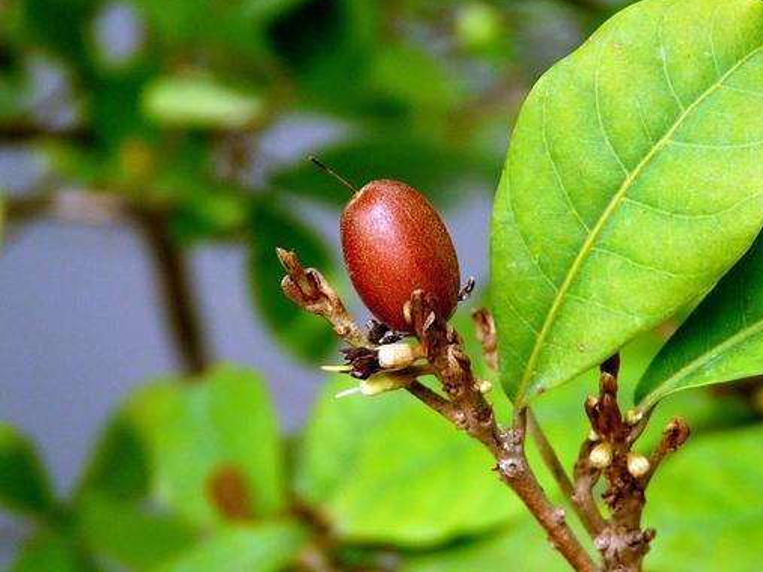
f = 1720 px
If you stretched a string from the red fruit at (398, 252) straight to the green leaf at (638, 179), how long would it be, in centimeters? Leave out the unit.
3.7

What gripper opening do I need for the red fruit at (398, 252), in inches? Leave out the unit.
0.6

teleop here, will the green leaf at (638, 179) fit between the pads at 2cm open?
nope

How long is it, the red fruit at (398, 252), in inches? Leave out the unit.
0.9

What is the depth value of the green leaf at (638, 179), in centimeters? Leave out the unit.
25.2

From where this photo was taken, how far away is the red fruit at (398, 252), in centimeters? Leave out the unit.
24.4

